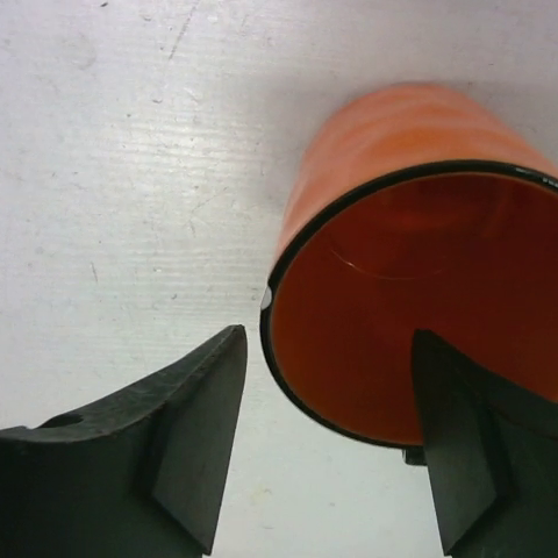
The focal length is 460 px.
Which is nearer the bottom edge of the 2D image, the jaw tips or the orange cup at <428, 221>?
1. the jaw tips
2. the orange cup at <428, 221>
1. the jaw tips
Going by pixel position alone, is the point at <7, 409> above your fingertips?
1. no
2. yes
1. no
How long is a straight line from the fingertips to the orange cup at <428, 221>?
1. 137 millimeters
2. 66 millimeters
2. 66 millimeters
